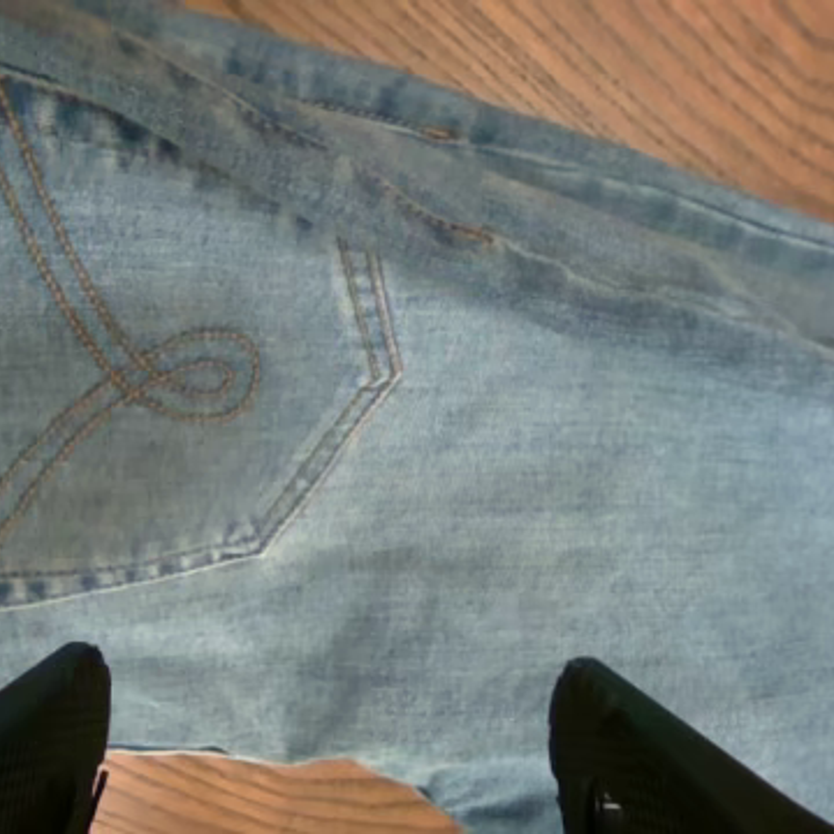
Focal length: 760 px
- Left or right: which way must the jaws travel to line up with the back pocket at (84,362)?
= left
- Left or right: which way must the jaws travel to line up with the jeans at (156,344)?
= left
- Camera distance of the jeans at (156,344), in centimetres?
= 21.5
